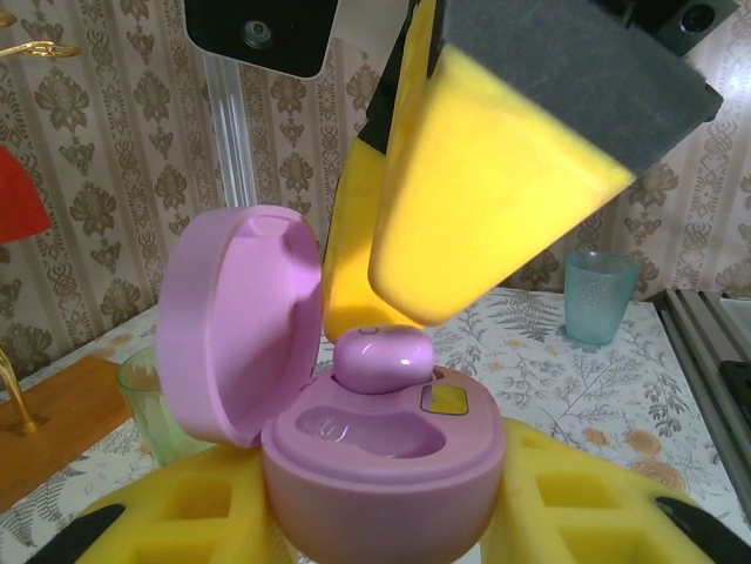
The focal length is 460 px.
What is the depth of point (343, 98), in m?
0.74
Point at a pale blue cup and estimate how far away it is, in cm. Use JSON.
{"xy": [599, 294], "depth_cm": 50.6}
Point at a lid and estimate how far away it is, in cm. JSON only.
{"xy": [235, 317], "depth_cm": 8.1}
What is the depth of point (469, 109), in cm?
6.6
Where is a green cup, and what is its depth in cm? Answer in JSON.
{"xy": [141, 400], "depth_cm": 33.8}
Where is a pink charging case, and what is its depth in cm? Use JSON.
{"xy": [387, 470], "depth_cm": 5.8}
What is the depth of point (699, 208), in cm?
62.3
